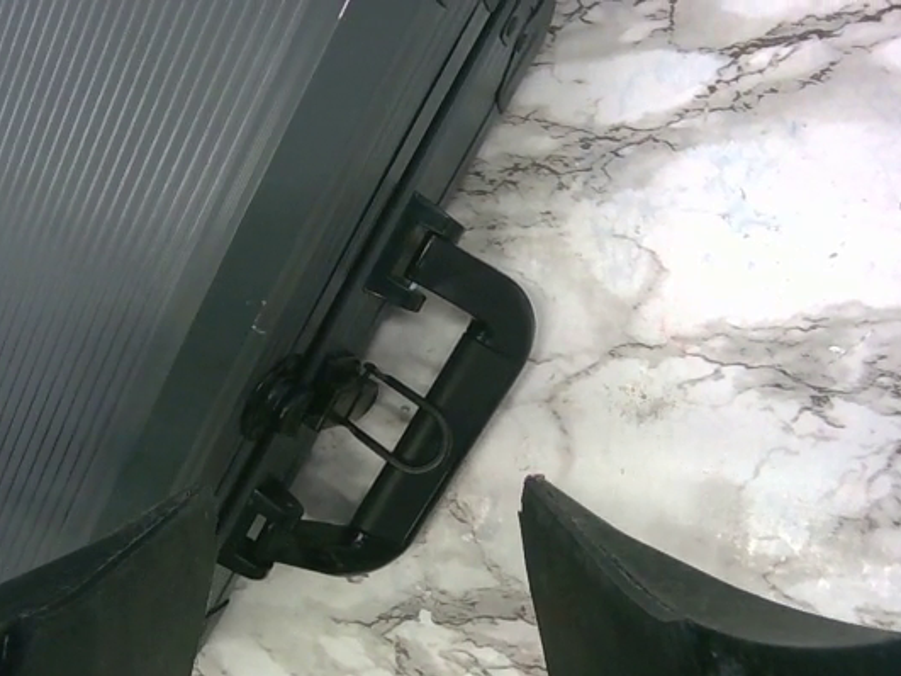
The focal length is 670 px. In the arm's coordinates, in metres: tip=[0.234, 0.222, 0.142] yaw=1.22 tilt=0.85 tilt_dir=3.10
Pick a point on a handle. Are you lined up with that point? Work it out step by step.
Handle: pixel (487, 357)
Spot straight below the gripper: (479, 442)
Error right in the picture ≈ 0.005 m
Error up in the picture ≈ 0.032 m
Picture right, in the arm's axes = (cos(yaw), sin(yaw)) = (cos(1.22), sin(1.22)) = (0.344, 0.939)
Picture up, in the arm's axes = (-sin(yaw), cos(yaw)) = (-0.939, 0.344)
Move = error right × picture right + error up × picture up = 0.005 × (0.344, 0.939) + 0.032 × (-0.939, 0.344) = (-0.028, 0.016) m
Goal = tip + move = (0.234, 0.222) + (-0.028, 0.016) = (0.206, 0.238) m
Length of the move = √((-0.028)² + 0.016²) = 0.032 m
Lined up (within 0.02 m)? 0.032 ≥ 0.02, so no
